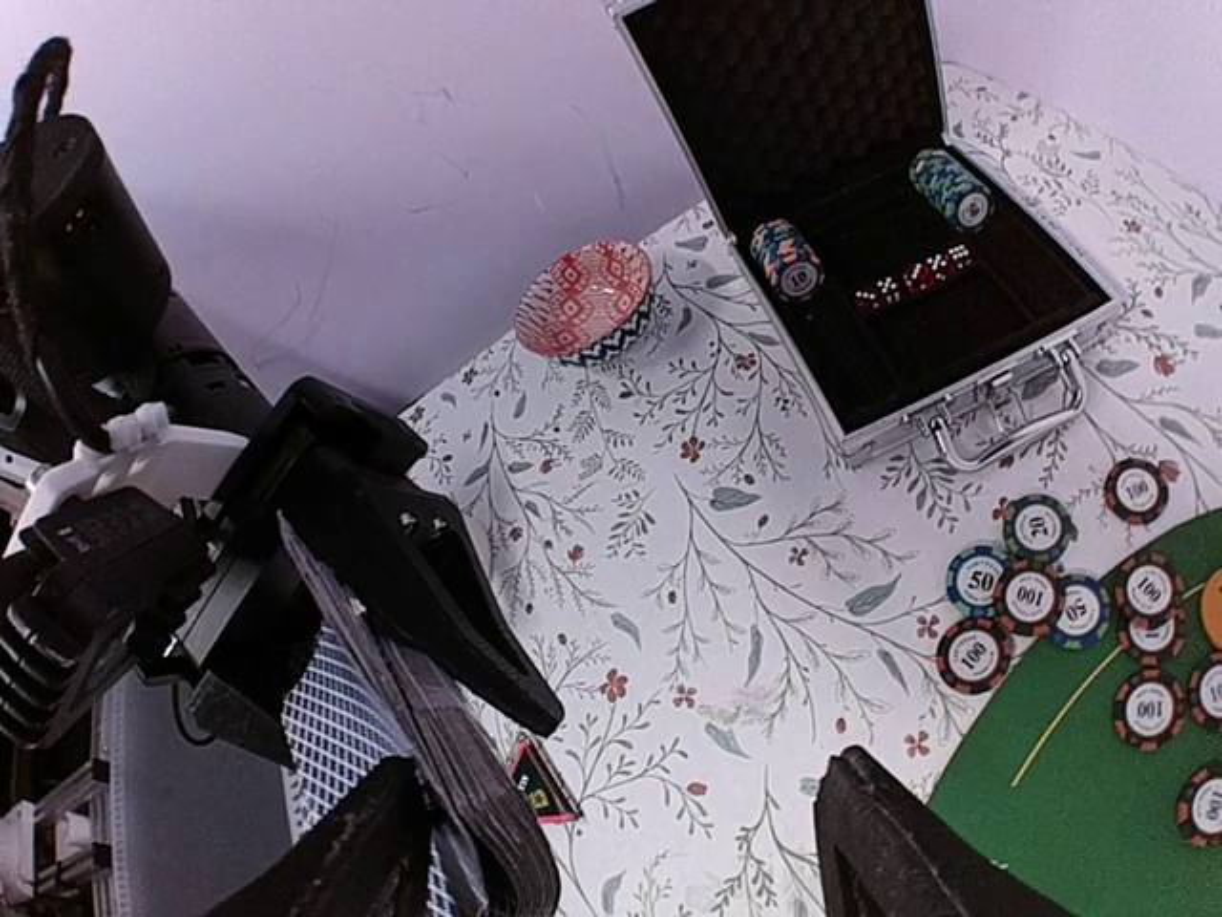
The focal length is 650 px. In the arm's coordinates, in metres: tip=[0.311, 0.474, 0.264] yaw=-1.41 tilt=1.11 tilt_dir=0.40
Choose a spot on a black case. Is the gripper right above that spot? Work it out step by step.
Black case: at (804, 104)
Where the gripper would land: (841, 817)
Gap right in the picture ≈ 0.087 m (measured in the arm's xy plane; from this camera angle, the point appears left of the landing spot)
Gap up in the picture ≈ 0.412 m
Picture right, in the arm's axes = (cos(yaw), sin(yaw)) = (cos(-1.41), sin(-1.41)) = (0.160, -0.987)
Picture up, in the arm's axes = (-sin(yaw), cos(yaw)) = (0.987, 0.160)
Move = gap right · picture right + gap up · picture up = 0.087 · (0.160, -0.987) + 0.412 · (0.987, 0.160) = (0.421, -0.020) m
Goal = tip + move = (0.311, 0.474) + (0.421, -0.020) = (0.732, 0.454) m
Distance to move = √(0.421² + (-0.020)²) = 0.421 m
Lined up (within 0.02 m)? 0.421 ≥ 0.02, so no
